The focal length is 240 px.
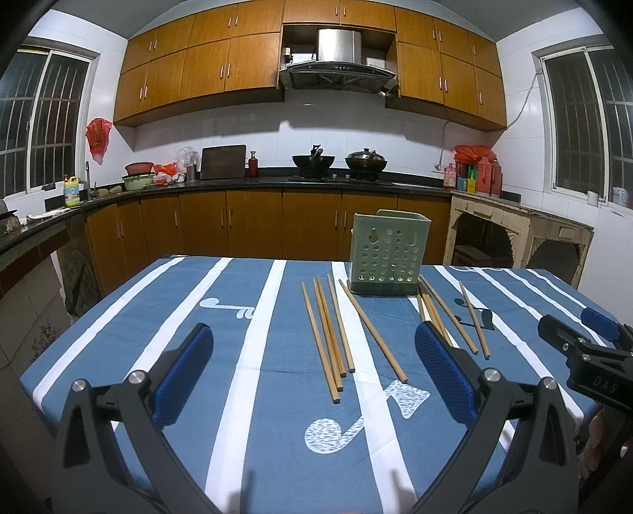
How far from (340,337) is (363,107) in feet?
6.878

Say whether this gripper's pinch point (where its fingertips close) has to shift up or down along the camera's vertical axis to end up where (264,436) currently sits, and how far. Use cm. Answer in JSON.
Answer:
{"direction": "down", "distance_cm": 12.2}

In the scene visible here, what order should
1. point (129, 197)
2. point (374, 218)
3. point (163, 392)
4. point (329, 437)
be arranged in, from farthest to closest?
point (129, 197) → point (374, 218) → point (329, 437) → point (163, 392)

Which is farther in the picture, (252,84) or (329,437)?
(252,84)

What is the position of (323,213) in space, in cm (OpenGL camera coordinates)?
(5.0, 28.5, -155.1)

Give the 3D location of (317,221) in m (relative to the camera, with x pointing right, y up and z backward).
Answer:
(0.014, 0.236, -1.569)

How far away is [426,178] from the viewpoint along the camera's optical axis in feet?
6.543

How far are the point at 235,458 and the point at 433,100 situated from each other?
2.143 m

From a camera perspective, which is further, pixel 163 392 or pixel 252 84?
pixel 252 84

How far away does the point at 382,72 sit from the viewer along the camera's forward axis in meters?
1.317

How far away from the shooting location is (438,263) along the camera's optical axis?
5.496 feet

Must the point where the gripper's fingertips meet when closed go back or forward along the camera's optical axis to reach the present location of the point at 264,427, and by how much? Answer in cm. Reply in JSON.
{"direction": "forward", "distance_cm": 4.6}

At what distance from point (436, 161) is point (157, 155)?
106.43 inches

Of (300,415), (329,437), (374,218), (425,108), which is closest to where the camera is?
(329,437)

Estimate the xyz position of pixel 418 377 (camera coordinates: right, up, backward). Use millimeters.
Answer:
(118, -137, -237)

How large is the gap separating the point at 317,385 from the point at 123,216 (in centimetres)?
178.8

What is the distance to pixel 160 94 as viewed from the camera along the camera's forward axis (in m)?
1.382

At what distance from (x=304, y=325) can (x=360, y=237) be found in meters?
0.168

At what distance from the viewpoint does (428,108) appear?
5.273 feet

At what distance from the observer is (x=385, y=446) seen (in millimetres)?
157

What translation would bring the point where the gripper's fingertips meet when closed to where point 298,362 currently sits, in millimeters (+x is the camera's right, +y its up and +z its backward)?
(-20, -87, -135)

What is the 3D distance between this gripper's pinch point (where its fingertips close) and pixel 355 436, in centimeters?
13.5

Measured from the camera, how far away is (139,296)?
0.359 meters

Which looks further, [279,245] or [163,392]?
[279,245]

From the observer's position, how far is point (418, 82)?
4.559ft

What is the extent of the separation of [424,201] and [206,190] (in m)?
1.480

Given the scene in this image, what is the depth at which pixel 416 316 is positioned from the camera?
361mm
